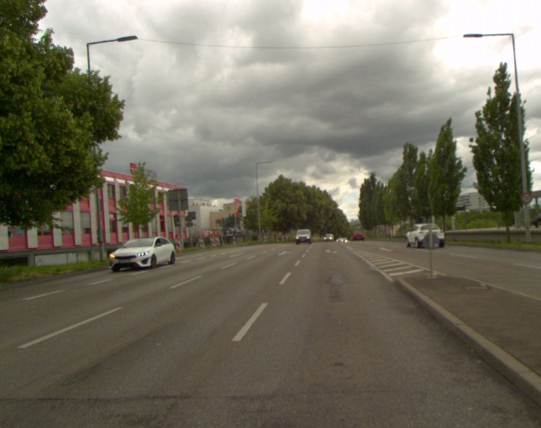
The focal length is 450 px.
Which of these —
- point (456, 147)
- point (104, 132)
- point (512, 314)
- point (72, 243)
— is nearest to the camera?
point (512, 314)

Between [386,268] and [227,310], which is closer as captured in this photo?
[227,310]

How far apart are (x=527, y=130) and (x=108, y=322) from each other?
82.0 feet

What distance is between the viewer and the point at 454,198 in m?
34.6

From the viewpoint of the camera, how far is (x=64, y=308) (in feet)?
35.2

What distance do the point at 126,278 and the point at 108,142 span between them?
6.06 metres

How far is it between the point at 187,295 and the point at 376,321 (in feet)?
18.5

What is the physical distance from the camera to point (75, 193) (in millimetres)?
20587

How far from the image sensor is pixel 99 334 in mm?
7828

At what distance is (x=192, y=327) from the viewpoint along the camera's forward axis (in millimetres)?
7984

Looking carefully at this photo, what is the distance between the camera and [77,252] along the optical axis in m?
41.3

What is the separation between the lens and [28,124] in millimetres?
15353

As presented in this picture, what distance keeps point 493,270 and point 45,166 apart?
14746 millimetres

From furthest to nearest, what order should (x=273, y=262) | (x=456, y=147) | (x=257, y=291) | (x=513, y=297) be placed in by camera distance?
(x=456, y=147), (x=273, y=262), (x=257, y=291), (x=513, y=297)

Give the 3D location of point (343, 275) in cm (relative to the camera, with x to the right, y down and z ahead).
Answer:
(248, 200, 1442)

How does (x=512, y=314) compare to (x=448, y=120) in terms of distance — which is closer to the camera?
(x=512, y=314)

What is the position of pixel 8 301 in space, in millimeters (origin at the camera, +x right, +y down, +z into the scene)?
(-6858, 2353, 12990)

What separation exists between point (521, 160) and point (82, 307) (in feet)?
76.0

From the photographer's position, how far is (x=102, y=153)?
846 inches

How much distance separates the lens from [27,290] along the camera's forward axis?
1589 cm

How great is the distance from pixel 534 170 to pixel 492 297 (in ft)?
62.8

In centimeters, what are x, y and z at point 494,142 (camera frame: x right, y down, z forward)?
(1287, -407, 2453)

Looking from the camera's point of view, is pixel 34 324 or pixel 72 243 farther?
pixel 72 243
